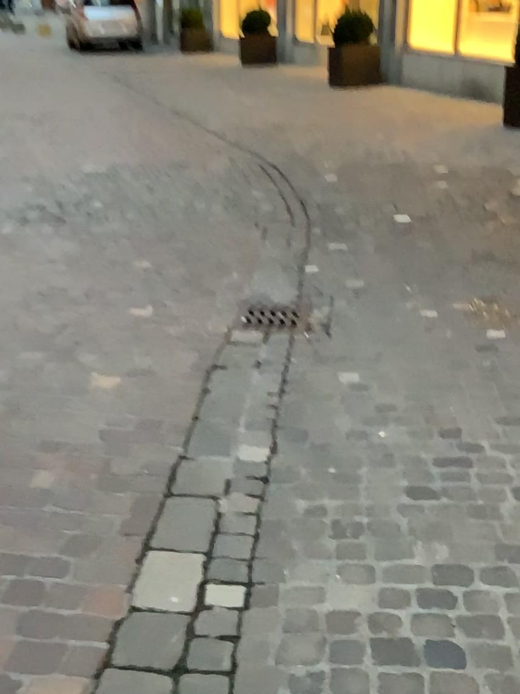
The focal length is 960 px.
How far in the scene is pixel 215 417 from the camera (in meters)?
3.18

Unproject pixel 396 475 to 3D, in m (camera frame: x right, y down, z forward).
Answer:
(0.40, 0.37, 2.77)

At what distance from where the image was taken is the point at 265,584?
88.8 inches

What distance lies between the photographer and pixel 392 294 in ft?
14.5

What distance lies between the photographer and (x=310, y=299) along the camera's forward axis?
4361 mm

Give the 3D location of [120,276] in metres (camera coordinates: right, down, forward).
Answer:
(-0.67, -0.34, 4.59)

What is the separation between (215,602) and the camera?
7.15 feet

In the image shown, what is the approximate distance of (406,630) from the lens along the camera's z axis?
2061mm

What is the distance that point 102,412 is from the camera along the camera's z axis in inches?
125

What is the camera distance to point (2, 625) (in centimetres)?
205

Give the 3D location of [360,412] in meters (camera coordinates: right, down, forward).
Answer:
(0.34, 0.22, 3.21)

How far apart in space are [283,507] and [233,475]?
0.77 feet

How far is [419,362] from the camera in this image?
364 centimetres
